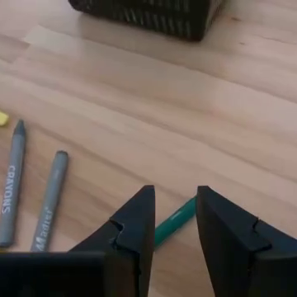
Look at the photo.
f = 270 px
(1) Tell me whether the jaws would still fall short of the green crayon @ (174,220) once pushed 2 inches along their axis.
Solution: No
(2) Follow the gripper's pointing line: does it get within 0.5 inches of the green crayon @ (174,220)?
Solution: No
